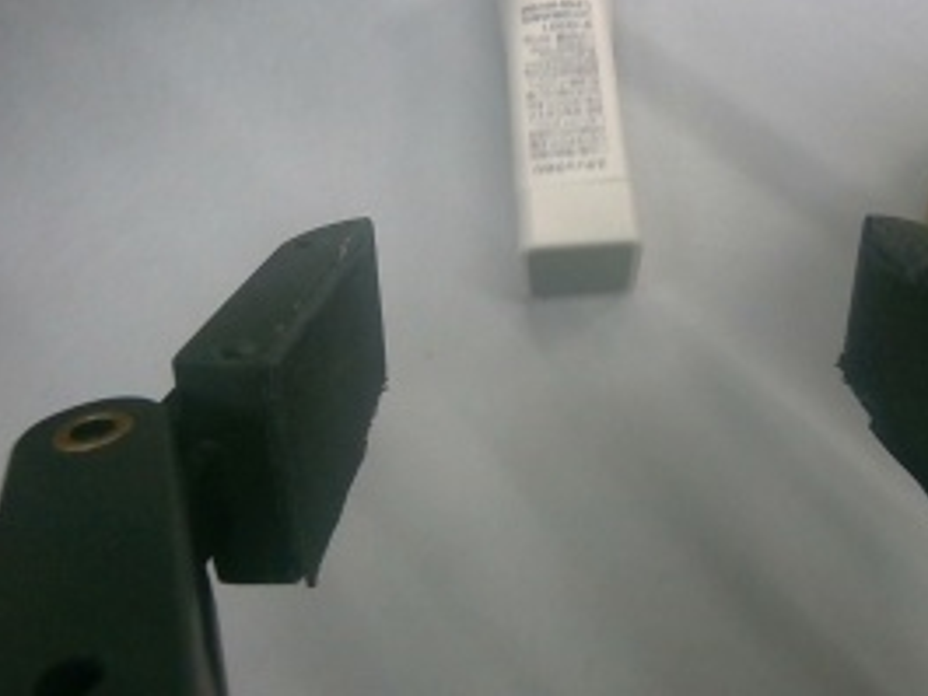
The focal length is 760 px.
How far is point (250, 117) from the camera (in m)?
0.16
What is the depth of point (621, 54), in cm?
16.5
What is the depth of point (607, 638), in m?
0.11
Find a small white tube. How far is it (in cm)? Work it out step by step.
Location: (565, 82)
Opposite edges: (510, 87), (615, 77)
Size in the image = √((615 − 510)² + (87 − 77)²) = 105 px
Actual size ≈ 1.8 cm
Distance from the camera = focal length × actual size / size in the image = 760 × 1.8 / 105 = 13.0 cm
